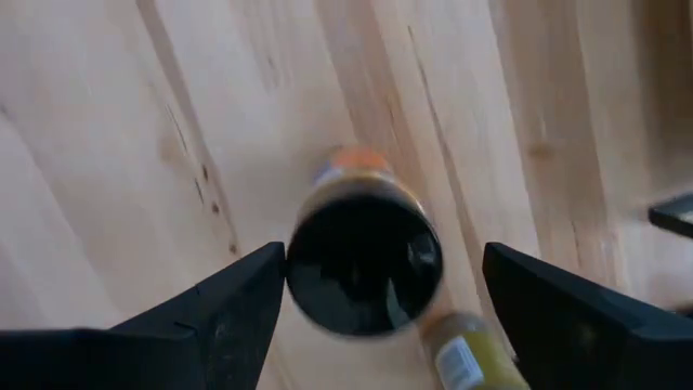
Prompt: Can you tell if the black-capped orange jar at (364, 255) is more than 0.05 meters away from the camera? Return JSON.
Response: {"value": true}

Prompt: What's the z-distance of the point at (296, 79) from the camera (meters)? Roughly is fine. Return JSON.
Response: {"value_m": 0.19}

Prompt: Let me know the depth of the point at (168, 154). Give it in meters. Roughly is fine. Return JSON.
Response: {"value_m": 0.20}

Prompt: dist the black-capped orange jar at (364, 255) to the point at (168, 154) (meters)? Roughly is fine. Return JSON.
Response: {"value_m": 0.15}

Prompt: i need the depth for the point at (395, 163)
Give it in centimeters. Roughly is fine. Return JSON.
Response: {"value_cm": 20}

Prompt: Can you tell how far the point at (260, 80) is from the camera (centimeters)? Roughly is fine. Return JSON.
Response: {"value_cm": 19}

